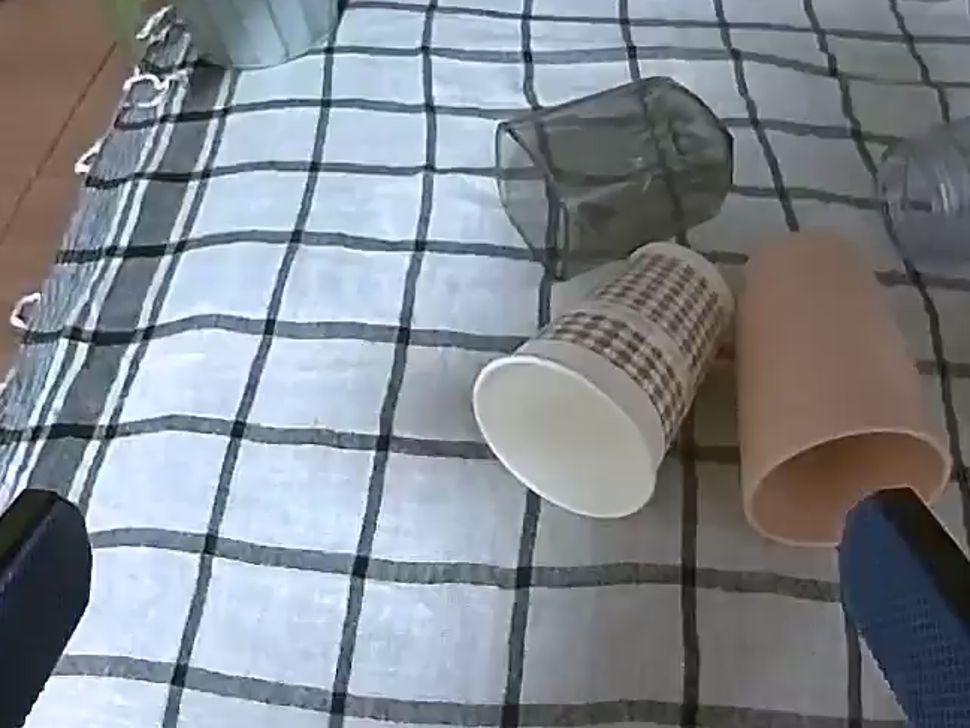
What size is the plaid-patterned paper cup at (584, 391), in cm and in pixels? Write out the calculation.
Real size: about 10.6 cm
Edge pixels: (537, 494), (653, 243)
Size in the image = sqrt((653 - 537)^2 + (494 - 243)^2) = 277 px
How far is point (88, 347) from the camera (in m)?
0.398
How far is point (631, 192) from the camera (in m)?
0.405
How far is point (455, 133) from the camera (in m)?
0.486
